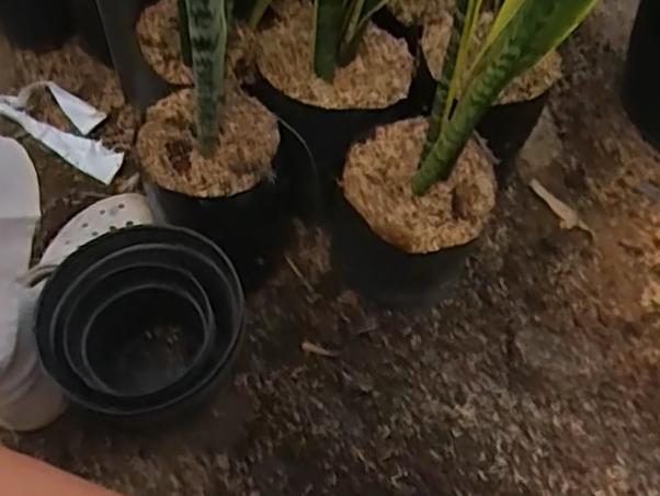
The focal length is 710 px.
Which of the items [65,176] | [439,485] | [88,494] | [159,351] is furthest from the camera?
[65,176]

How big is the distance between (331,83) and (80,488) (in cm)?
50.6

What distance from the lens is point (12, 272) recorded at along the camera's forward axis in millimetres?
583

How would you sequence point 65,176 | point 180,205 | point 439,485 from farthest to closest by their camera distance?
point 65,176 > point 180,205 > point 439,485

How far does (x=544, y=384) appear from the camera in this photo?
2.247 feet

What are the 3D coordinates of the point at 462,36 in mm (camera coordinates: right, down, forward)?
(97, -154, 517)

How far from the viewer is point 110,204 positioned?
791mm

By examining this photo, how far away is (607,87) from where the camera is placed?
37.87 inches

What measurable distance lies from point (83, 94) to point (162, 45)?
24.7cm

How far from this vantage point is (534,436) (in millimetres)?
626

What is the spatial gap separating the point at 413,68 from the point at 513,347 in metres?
0.305

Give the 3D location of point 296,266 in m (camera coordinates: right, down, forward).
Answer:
(-0.038, 0.021, 0.813)

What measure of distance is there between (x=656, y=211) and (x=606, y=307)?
150 mm

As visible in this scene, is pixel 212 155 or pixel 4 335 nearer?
pixel 4 335

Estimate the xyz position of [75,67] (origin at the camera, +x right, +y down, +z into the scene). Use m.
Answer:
(-0.348, -0.246, 0.966)

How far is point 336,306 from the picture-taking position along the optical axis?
29.77 inches

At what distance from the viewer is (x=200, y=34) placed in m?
0.549

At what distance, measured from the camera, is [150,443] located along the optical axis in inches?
27.47

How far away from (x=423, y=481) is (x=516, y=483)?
0.248 feet

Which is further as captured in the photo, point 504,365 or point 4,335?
point 504,365

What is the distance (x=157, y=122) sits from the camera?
2.325ft
